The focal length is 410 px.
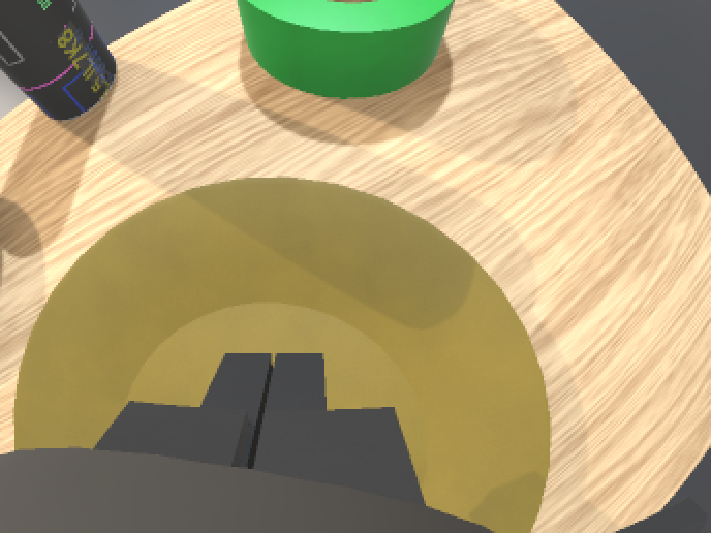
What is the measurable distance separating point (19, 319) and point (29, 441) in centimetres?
6.4

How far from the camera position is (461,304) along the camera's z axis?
158mm

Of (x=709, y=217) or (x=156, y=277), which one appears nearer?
(x=156, y=277)

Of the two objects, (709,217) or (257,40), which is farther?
(709,217)

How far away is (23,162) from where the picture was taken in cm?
17.2

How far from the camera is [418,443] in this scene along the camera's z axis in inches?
6.18

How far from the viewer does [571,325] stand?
0.579 feet

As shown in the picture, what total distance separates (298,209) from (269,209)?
0.01m

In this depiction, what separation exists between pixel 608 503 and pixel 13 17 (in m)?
0.35

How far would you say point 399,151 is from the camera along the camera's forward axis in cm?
18.8

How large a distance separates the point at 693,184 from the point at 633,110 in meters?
0.06

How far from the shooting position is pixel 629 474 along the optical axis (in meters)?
0.16

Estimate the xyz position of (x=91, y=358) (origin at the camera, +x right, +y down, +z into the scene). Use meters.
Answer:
(-0.110, 0.042, 0.145)

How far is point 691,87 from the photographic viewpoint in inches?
8.86

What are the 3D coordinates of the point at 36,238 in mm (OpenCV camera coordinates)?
(-162, -11, 164)

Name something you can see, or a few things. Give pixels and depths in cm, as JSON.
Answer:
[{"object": "can", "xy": [13, 1], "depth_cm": 9.5}, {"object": "plate", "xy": [300, 296], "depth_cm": 16.4}]

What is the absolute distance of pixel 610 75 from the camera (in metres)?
0.21
